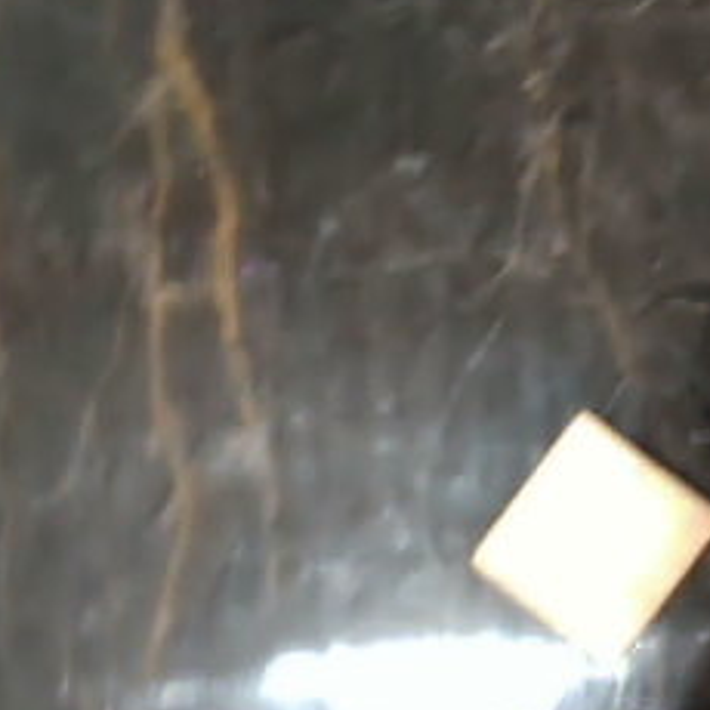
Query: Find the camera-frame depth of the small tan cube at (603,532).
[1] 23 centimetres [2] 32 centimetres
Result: [1] 23 centimetres
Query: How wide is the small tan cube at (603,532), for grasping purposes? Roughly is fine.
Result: 3 centimetres
